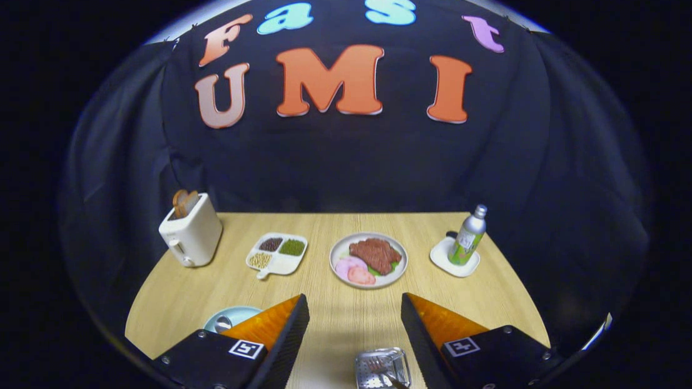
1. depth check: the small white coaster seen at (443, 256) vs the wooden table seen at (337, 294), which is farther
The small white coaster.
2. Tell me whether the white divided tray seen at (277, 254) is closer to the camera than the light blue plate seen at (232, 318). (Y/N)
N.
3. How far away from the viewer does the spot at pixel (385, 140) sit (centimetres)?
66.1 cm.
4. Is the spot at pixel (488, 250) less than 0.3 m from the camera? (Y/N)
N.
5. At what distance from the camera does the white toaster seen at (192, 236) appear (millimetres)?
437 mm.
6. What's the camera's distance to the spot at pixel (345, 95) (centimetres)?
58.9 cm.
